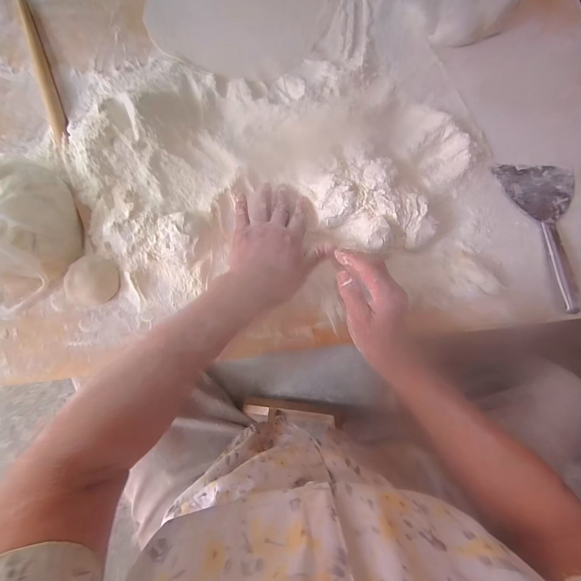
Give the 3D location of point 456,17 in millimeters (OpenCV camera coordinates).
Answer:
(259, -426, 445)

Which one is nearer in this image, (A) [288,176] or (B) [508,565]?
(B) [508,565]

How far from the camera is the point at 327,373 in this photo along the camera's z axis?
83.6 cm

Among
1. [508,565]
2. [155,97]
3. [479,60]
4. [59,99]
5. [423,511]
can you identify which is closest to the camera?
[508,565]

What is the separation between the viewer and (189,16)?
18.05 inches

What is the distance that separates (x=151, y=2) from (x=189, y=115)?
249 mm

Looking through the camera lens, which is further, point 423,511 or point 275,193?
point 275,193

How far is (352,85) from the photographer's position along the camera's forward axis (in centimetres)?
42.7

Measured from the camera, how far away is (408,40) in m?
0.465

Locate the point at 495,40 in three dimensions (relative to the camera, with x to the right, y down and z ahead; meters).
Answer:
(0.310, -0.378, 0.431)

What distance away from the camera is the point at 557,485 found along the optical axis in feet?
0.787

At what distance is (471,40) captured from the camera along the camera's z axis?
1.455 feet

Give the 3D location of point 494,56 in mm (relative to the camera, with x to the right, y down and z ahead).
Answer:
(314, -360, 439)

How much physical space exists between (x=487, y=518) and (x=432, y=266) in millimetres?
258

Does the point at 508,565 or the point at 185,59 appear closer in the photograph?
the point at 508,565

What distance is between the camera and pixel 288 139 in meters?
0.403

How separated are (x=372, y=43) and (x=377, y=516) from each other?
2.037 feet

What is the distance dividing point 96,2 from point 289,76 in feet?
1.123

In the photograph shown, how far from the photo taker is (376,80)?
43.8cm

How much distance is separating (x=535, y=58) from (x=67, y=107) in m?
0.678

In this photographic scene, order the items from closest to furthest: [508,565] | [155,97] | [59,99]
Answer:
[508,565], [155,97], [59,99]

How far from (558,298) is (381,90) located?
15.03 inches

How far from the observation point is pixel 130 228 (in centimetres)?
34.3
